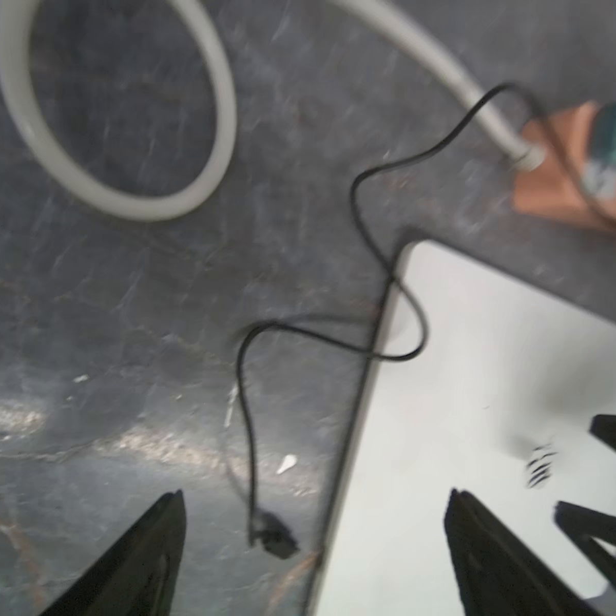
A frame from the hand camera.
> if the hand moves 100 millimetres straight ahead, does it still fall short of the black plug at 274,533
No.
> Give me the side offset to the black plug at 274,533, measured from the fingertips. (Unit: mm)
20 millimetres to the left.
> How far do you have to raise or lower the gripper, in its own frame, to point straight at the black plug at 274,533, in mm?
86 millimetres down.
